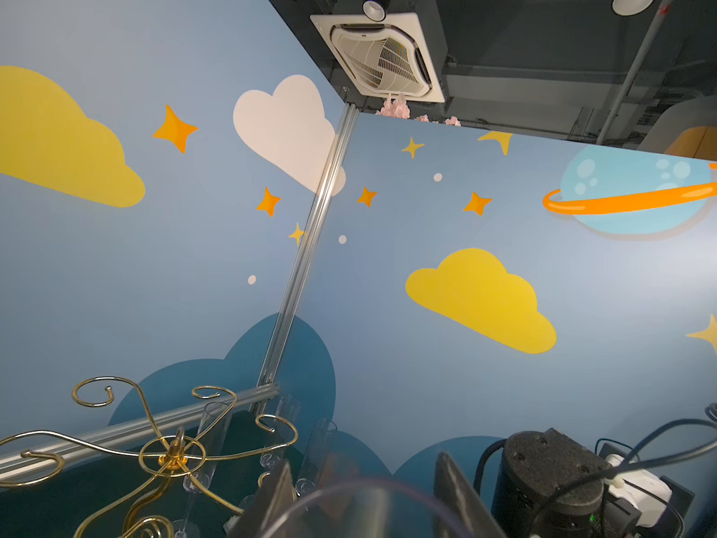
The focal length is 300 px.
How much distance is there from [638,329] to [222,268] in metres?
0.899

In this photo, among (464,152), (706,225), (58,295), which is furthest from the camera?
(464,152)

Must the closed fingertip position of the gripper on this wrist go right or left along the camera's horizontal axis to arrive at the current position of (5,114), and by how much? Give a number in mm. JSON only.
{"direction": "left", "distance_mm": 430}

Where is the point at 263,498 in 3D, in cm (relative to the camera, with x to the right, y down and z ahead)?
(-2.4, 5.3, 7.0)

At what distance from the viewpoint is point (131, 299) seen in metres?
0.568

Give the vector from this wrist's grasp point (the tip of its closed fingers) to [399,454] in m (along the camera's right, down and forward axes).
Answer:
(0.109, 0.398, 0.667)

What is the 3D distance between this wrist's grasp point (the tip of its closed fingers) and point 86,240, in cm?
59.7

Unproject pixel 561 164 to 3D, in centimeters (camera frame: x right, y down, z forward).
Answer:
(45.0, -21.1, 69.2)

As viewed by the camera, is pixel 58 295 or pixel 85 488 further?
pixel 85 488

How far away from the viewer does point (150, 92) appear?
512 millimetres

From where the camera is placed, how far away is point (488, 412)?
2.235ft

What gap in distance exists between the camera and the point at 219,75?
59.8 cm

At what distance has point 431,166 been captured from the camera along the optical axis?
82.3 centimetres

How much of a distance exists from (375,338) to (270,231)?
0.393 m

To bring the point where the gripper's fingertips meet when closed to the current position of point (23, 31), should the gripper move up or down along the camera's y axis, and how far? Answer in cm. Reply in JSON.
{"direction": "up", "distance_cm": 32.2}

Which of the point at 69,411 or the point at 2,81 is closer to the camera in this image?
the point at 2,81

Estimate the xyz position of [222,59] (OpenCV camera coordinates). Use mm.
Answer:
(-249, -353, 594)

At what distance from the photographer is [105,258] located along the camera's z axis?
515mm

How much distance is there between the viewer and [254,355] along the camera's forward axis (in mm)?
907

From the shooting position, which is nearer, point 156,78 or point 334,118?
point 156,78

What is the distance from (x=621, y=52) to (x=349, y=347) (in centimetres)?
313.1

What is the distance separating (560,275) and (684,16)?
9.534 ft

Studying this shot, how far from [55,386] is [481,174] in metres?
0.948

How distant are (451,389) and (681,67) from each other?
2.947 m

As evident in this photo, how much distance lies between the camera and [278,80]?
70.7 cm

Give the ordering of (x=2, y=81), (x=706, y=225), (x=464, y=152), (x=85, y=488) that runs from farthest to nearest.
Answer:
(x=464, y=152)
(x=706, y=225)
(x=85, y=488)
(x=2, y=81)

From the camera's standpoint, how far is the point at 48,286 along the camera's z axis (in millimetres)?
463
